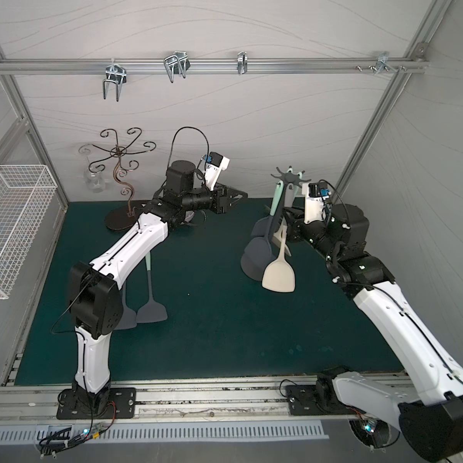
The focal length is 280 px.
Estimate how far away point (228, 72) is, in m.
0.809
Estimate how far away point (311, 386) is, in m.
0.768
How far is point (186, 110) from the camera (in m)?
0.943
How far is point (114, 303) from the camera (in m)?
0.506
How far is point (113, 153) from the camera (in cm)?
94.5
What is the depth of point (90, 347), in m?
0.560
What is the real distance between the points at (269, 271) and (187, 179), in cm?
37.3
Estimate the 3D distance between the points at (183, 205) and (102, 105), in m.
0.509
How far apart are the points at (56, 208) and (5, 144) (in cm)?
42.5
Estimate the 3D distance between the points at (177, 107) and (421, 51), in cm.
71.3
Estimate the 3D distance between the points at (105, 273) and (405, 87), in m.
1.036
